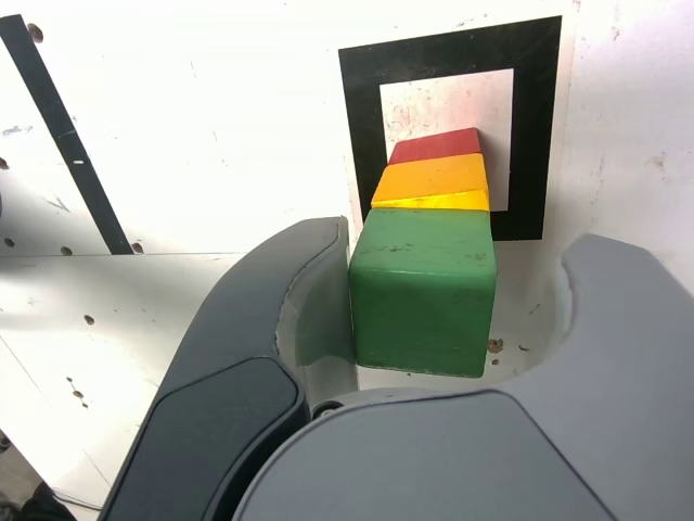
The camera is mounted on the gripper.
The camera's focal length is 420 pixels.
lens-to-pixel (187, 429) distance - 0.066 m.
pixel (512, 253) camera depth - 0.236 m.
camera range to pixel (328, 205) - 0.246 m.
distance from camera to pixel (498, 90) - 0.195 m.
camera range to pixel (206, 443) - 0.063 m.
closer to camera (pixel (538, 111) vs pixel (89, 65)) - Pixel (538, 111).
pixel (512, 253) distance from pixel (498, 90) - 0.088 m.
